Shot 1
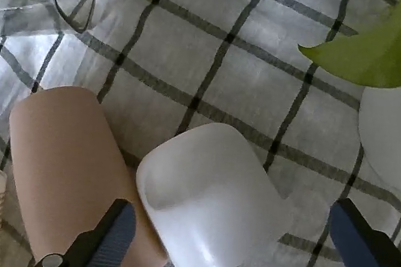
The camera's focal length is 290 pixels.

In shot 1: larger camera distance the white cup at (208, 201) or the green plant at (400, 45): white cup
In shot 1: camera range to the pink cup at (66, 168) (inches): 5
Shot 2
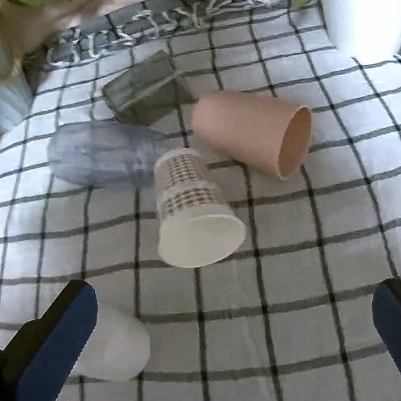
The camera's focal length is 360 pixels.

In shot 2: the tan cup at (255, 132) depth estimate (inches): 13
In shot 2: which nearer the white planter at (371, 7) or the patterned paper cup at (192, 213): patterned paper cup
